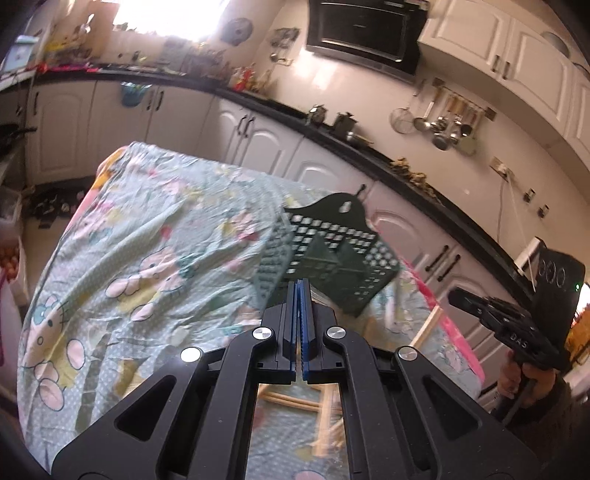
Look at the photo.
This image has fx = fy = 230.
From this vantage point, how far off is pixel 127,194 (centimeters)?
33 cm.

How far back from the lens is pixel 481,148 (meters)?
Approximately 0.90 m.

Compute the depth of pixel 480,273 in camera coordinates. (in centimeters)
Close to 62 cm.

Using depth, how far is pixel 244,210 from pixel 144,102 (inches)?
I get 46 in.

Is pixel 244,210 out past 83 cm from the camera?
No.

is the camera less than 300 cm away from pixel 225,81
Yes.

